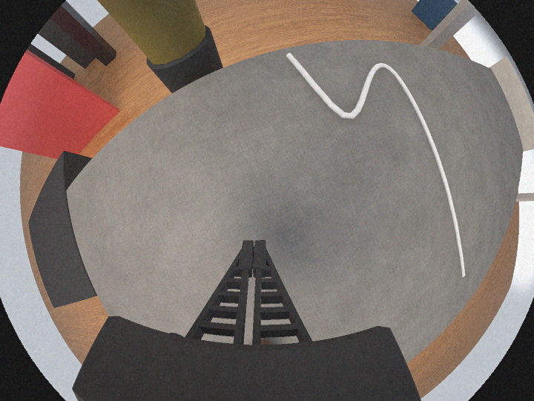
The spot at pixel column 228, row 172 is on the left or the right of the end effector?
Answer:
Left.
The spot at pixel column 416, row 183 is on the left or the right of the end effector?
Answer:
Right.
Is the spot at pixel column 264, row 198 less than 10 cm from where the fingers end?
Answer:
Yes.
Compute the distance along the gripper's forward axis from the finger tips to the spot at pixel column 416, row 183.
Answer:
Around 5.0 cm forward.
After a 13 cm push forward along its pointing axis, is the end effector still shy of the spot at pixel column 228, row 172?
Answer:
No.
